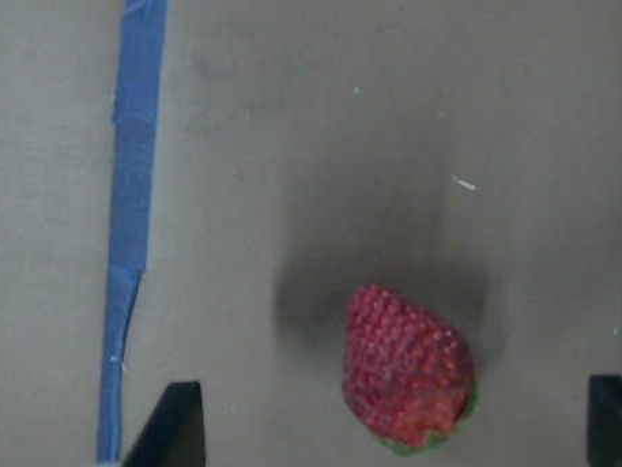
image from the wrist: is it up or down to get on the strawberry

up

